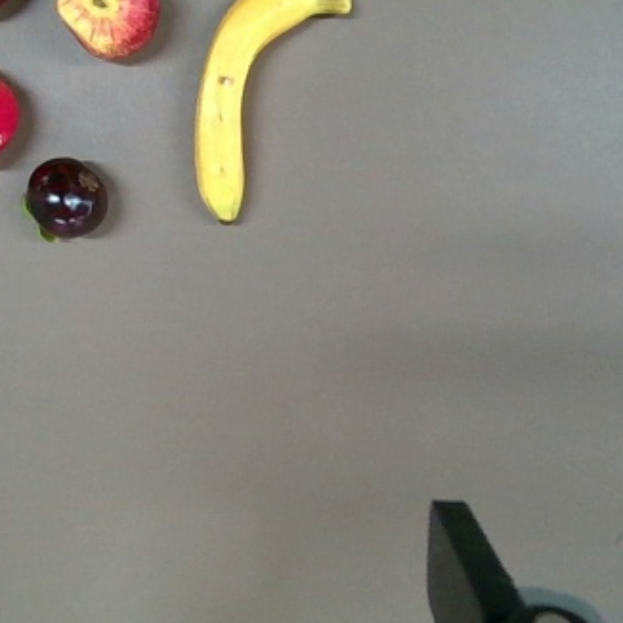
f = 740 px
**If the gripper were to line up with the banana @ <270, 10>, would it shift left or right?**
Right.

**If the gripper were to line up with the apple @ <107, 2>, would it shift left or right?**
Left.

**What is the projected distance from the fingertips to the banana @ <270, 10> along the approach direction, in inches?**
15.3 inches.

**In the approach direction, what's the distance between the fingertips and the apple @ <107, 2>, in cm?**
36.2 centimetres.

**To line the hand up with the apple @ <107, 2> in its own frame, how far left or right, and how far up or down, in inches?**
Left: 3.6 inches; up: 8.1 inches.

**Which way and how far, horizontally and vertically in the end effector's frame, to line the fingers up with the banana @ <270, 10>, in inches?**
Right: 0.8 inches; up: 8.2 inches.

